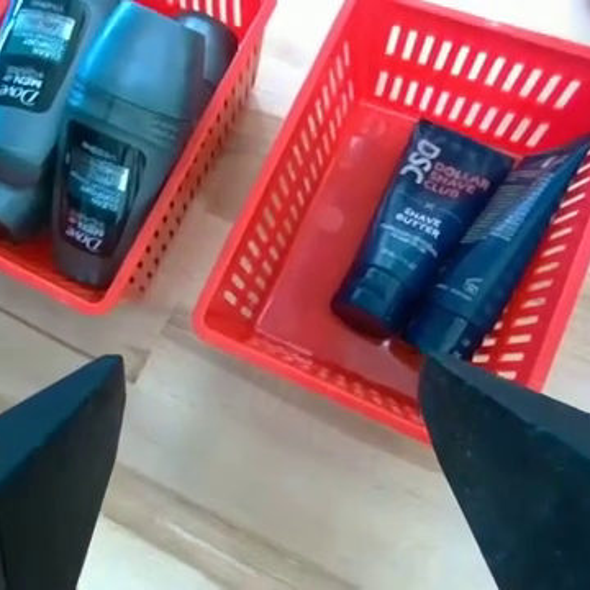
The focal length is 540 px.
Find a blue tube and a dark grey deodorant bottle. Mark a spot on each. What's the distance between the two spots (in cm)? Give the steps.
Blue tube: pixel (482, 272), depth ≈ 20.3 cm
Dark grey deodorant bottle: pixel (131, 108), depth ≈ 18.5 cm
Gap in the image plane ≈ 14.1 cm
Depth gap = 20.3 − 18.5 = 1.8 cm
Total distance = √(gap in the image plane² + depth gap²) = √(14.1² + 1.8²) = 14.2 cm
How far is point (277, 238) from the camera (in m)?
0.228
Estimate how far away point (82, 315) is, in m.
0.255
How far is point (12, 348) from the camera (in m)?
0.256
